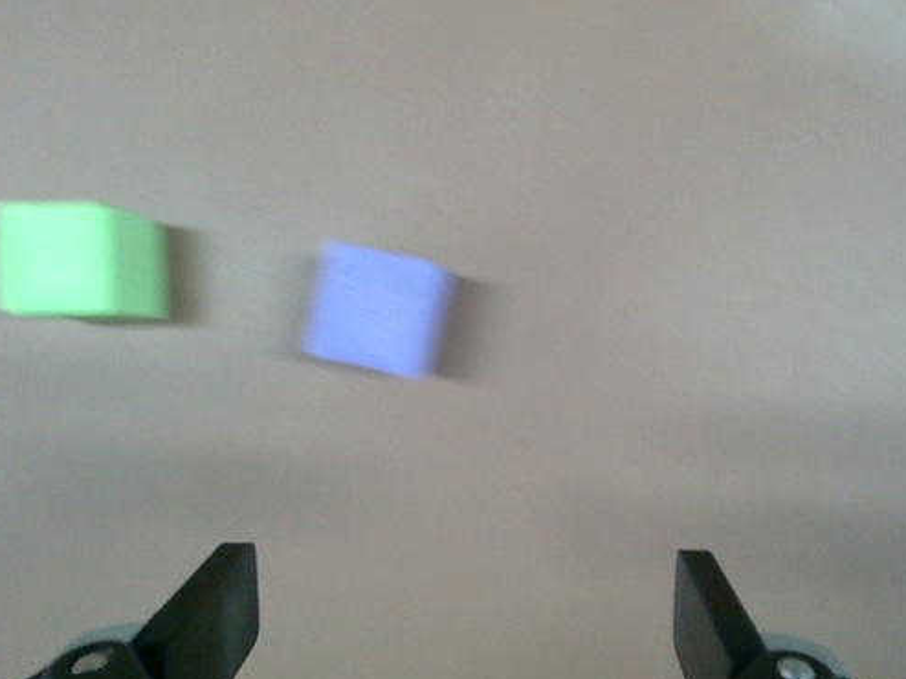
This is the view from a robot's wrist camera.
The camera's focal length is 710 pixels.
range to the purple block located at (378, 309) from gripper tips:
23 cm.
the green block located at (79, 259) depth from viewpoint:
38 cm.
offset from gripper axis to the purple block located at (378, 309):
Left by 6 cm and up by 5 cm.
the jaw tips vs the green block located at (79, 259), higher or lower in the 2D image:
Lower.
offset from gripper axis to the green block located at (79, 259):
Left by 22 cm and up by 7 cm.
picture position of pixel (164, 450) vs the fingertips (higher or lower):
Higher.
